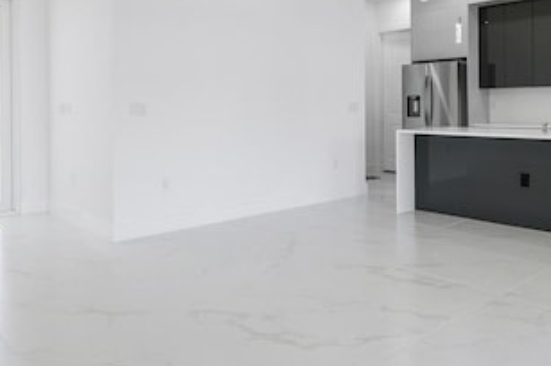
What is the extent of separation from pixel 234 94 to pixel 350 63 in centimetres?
190

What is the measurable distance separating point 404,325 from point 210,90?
3188mm

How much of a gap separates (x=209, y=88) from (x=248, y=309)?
107 inches

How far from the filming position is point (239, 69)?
547 centimetres

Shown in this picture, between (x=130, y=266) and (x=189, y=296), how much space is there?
2.80ft

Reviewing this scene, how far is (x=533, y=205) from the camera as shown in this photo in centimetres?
479

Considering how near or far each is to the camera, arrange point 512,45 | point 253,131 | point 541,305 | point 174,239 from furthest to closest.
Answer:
point 512,45 > point 253,131 > point 174,239 > point 541,305

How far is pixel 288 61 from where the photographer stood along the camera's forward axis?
592cm

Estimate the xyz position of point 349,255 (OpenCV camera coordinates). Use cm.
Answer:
(56, 52, 415)

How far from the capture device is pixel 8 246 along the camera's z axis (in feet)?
15.4

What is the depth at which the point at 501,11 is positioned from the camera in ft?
22.3

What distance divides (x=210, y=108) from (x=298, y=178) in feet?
4.72

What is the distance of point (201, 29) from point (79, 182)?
192 centimetres

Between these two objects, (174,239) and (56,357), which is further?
(174,239)

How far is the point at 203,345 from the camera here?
2690 millimetres

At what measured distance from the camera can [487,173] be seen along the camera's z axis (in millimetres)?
5104

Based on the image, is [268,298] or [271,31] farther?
[271,31]

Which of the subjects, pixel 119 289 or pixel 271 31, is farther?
pixel 271 31

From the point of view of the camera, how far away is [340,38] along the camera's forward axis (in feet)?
21.2

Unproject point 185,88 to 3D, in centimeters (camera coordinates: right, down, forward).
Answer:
(-85, -91, 508)

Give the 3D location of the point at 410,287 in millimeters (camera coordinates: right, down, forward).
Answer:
(834, 627, 3408)

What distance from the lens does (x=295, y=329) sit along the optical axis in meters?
2.85

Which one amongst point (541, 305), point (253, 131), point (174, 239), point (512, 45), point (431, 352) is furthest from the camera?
point (512, 45)
